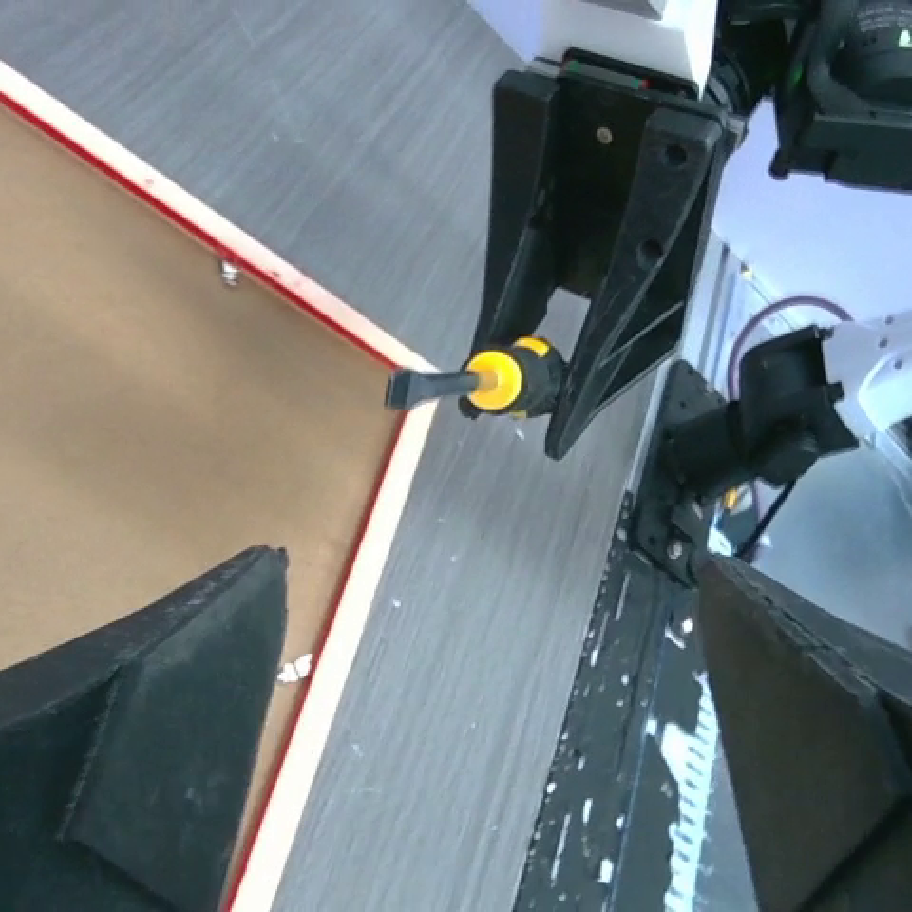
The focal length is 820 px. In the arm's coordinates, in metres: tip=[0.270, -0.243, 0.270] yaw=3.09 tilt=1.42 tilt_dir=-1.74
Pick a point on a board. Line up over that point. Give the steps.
Board: pixel (40, 398)
Going straight down, the gripper lands at: (120, 748)
Offset right in the image ≈ -0.063 m
Offset up in the image ≈ 0.136 m
Image right, in the arm's axes = (cos(yaw), sin(yaw)) = (cos(3.09), sin(3.09)) = (-0.999, 0.052)
Image up, in the arm's axes = (-sin(yaw), cos(yaw)) = (-0.052, -0.999)
Move = offset right × image right + offset up × image up = -0.063 × (-0.999, 0.052) + 0.136 × (-0.052, -0.999) = (0.056, -0.139) m
Goal = tip + move = (0.270, -0.243) + (0.056, -0.139) = (0.326, -0.382) m
Distance to move = √(0.056² + (-0.139)²) = 0.150 m
Already lined up (within 0.02 m)? 0.150 ≥ 0.02, so no
